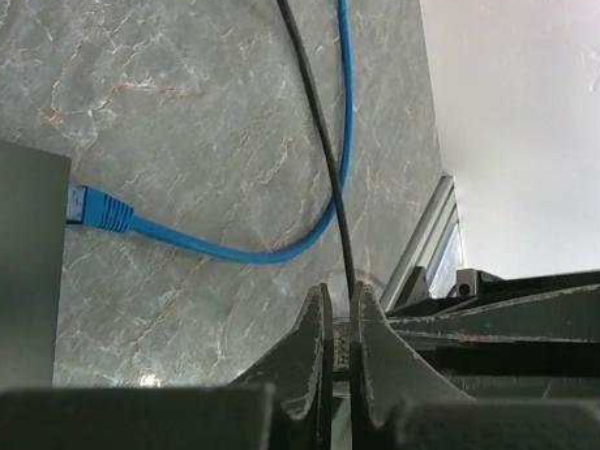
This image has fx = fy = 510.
Tell me the distance between the camera and point 195,326.
(1) 14.4 centimetres
(2) 25.0 centimetres
Answer: (2) 25.0 centimetres
Tell me the distance between the camera and point 165,155.
(1) 12.2 centimetres
(2) 44.5 centimetres
(3) 23.3 centimetres
Answer: (3) 23.3 centimetres
Tell me the distance between the camera and point 193,131.
(1) 35.0 centimetres
(2) 24.9 centimetres
(3) 17.8 centimetres
(4) 12.6 centimetres
Answer: (2) 24.9 centimetres
Tell me the distance between the camera and point 475,28.
(1) 59.3 centimetres
(2) 170.7 centimetres
(3) 100.6 centimetres
(4) 35.0 centimetres
Answer: (1) 59.3 centimetres
Tell me the distance between the camera and point 573,39.
(1) 55.9 centimetres
(2) 80.3 centimetres
Answer: (1) 55.9 centimetres
Tell me the distance between the camera and point 472,317.
(1) 64.3 centimetres
(2) 32.9 centimetres
(3) 16.8 centimetres
Answer: (3) 16.8 centimetres
Point 161,112 is how far from the camera?
(1) 23.1 centimetres
(2) 41.2 centimetres
Answer: (1) 23.1 centimetres
